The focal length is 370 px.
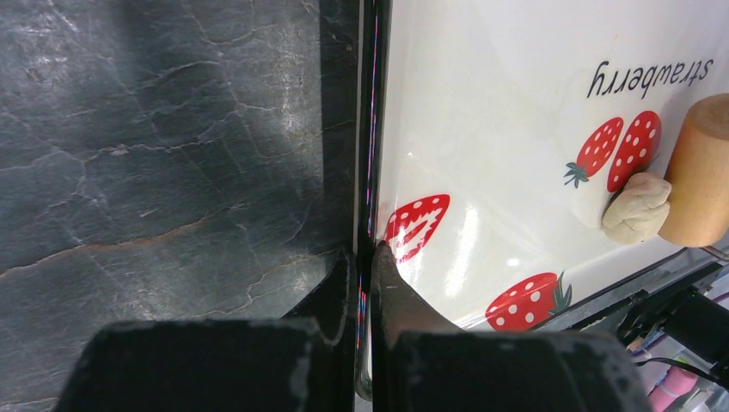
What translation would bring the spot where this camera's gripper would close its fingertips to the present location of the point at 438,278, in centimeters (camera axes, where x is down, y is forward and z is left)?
(1.8, 4.0, -3.6)

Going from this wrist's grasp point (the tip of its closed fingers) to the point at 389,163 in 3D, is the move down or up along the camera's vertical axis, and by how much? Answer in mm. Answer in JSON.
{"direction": "up", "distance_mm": 35}

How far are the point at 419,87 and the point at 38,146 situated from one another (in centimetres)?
10.6

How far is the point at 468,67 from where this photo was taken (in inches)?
5.23

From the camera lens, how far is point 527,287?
0.243 m

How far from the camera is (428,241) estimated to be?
171mm

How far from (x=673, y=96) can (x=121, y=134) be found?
0.268m

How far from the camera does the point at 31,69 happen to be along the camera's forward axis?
0.260ft

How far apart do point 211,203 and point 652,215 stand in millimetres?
250

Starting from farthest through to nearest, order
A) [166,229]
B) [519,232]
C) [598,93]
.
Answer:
[519,232] → [598,93] → [166,229]

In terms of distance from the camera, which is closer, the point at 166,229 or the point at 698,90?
the point at 166,229

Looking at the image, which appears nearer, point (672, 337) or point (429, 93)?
point (429, 93)

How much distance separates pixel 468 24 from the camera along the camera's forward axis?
0.124 meters

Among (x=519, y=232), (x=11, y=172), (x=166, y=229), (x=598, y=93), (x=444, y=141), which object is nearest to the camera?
(x=11, y=172)

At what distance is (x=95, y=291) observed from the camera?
11.0cm

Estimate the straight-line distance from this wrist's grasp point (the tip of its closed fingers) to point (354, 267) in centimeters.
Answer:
3.0

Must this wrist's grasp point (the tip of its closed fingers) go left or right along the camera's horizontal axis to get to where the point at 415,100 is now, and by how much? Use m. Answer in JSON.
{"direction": "right", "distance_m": 0.018}

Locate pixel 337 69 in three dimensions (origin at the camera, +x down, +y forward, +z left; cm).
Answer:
(-4.2, 11.2, 1.0)

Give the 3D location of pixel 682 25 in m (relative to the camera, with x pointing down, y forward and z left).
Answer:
(-0.090, 0.181, -0.153)

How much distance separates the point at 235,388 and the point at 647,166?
0.286 m

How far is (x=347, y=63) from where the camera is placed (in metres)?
0.112

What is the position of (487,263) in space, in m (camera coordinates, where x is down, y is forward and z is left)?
(0.031, 0.206, -0.065)

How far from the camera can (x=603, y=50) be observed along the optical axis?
0.535 ft

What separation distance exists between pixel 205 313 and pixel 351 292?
0.066 m

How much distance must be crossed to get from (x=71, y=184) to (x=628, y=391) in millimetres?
118

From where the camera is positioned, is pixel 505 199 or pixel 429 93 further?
pixel 505 199

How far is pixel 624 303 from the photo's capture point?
1.231 feet
